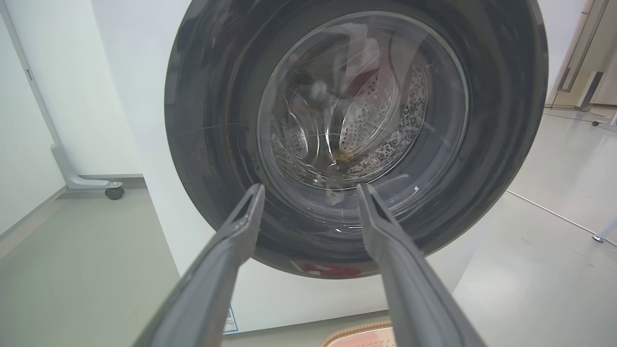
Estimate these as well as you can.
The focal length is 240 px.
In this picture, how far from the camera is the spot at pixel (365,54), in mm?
~295 millimetres
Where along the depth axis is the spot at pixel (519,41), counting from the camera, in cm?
~26.2 centimetres
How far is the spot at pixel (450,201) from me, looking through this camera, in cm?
~37.9 centimetres
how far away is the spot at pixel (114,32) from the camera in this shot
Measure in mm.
~225 millimetres
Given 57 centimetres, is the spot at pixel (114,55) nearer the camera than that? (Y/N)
Y
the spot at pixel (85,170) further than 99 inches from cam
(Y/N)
N
